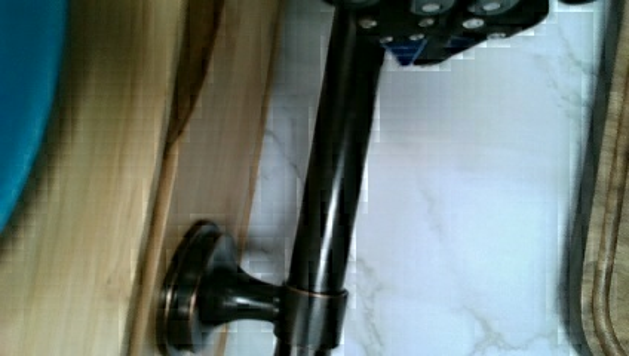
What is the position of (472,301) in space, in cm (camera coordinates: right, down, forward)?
(7.8, 6.6, 23.7)

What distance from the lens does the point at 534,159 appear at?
0.236m

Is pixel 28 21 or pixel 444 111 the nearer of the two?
pixel 28 21

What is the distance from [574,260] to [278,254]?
0.150 meters

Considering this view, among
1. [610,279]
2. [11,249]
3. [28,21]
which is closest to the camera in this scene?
[28,21]

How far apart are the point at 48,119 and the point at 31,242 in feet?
0.112

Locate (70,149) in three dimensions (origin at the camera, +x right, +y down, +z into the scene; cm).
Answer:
(-6.9, -0.7, 12.6)

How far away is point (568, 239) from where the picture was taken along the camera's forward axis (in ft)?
0.765

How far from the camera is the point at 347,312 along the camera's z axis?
24.4cm

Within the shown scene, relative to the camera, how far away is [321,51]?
24.8 centimetres

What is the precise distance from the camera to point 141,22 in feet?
0.411

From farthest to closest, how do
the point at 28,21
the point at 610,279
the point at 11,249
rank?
the point at 610,279 → the point at 11,249 → the point at 28,21

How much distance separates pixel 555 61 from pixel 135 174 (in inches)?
8.39

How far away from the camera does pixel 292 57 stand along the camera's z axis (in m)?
0.250

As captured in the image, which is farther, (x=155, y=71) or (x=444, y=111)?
(x=444, y=111)

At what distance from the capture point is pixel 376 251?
243 millimetres

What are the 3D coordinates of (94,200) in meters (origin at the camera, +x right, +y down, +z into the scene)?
(-0.062, 0.008, 0.124)

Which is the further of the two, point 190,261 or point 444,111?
point 444,111

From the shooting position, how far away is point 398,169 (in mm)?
243

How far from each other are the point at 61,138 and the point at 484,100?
0.642ft

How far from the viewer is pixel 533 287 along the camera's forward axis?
0.768 feet

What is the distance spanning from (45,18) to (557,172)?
228 millimetres
